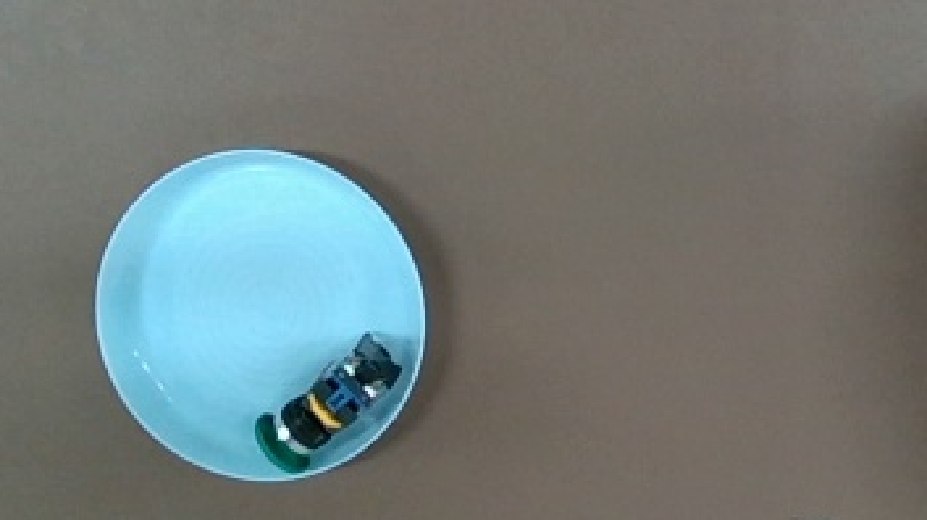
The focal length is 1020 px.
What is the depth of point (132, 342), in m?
0.58
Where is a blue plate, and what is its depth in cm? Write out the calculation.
Position in the image: (253, 263)
Opposite edges: (95, 315), (424, 315)
Size in pixels = 424 - 95 = 329 px
Physical size ≈ 18.7 cm
Depth = focal length × physical size / size in pixels = 1020 × 18.7 / 329 = 58.0 cm
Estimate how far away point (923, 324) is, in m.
0.55
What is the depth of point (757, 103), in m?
0.54
